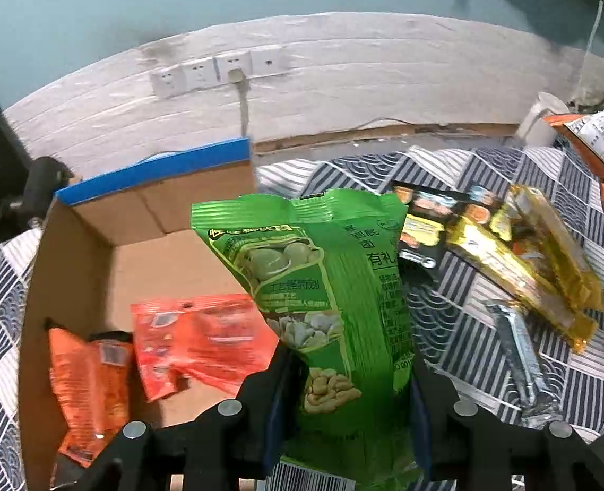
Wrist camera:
### Estimate depth: the silver bar. Use cm. Roughly is fine. Just the number. It may not be in the frame, in which case answer "NOT_FOUND".
25

### More than 20 cm between the camera and the green nut bag at column 326, row 308? It may not be in the frame, in which case answer "NOT_FOUND".
No

### Distance of the open cardboard box at column 82, row 244 from the lens, in cm? Roughly is fine. Just the number. It may not be in the frame, in which case answer "NOT_FOUND".
31

### How far off is the dark packet at column 422, row 229 from whoever took this picture, in cm? Roughly is fine. Just the number. It may not be in the frame, in which case answer "NOT_FOUND".
30

